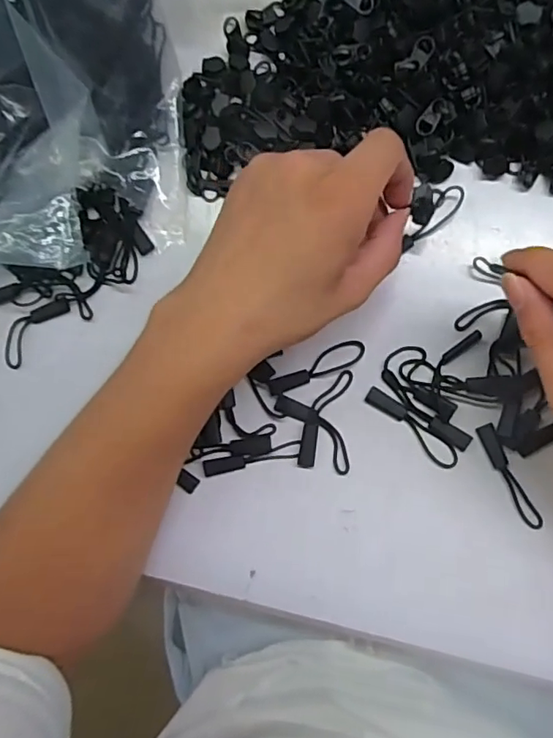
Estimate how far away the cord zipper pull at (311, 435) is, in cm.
30.2
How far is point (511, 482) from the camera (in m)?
0.287
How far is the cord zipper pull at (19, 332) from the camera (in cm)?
32.7
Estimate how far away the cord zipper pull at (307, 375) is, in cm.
30.4
